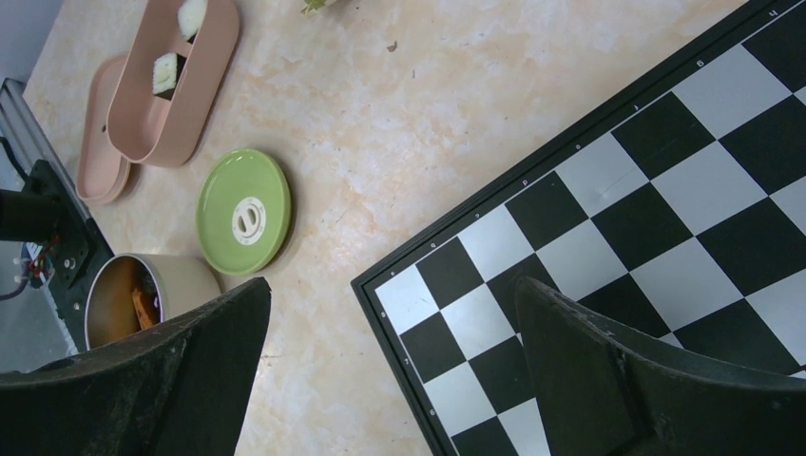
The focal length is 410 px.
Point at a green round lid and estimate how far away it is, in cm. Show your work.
Pixel: (244, 199)
Edge pixels: (243, 149), (243, 274)
Span in the image = 274 − 149 = 125 px
True span ≈ 11.3 cm
Depth = focal length × true span ÷ span in the image = 410 × 11.3 ÷ 125 = 37.1 cm
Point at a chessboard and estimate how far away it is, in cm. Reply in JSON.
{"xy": [647, 214], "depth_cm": 21.8}
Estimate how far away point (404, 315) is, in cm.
27.9
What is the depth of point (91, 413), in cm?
6.2
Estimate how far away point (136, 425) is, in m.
0.073
